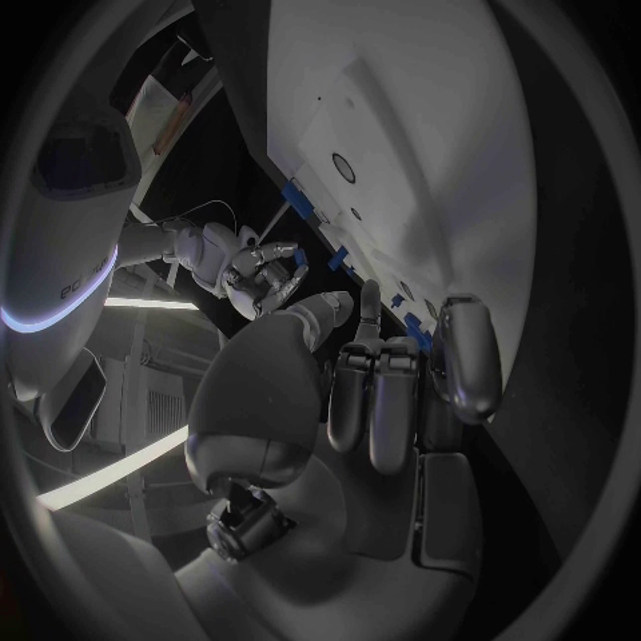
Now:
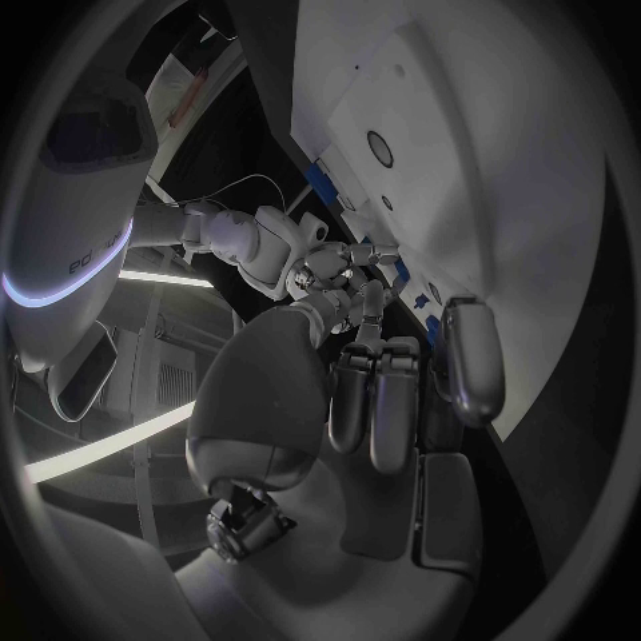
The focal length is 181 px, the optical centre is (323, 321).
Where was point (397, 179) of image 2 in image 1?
[361, 193]
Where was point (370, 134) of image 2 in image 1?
[334, 155]
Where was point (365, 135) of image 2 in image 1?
[330, 156]
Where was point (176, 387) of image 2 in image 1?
[166, 414]
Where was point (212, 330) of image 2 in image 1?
[199, 353]
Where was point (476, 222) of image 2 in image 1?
[429, 223]
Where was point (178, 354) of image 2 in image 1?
[165, 380]
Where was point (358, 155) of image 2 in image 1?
[327, 173]
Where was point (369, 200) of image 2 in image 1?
[341, 213]
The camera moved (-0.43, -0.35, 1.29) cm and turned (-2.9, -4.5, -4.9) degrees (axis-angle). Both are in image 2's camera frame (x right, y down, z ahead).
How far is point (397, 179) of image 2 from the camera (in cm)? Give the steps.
Match in image 1: (361, 193)
Lens distortion: too large to triangulate
Depth by eye ~ 9.6 cm
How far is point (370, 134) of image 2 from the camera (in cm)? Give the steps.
Match in image 1: (334, 155)
Lens distortion: too large to triangulate
Depth by eye ~ 8.3 cm
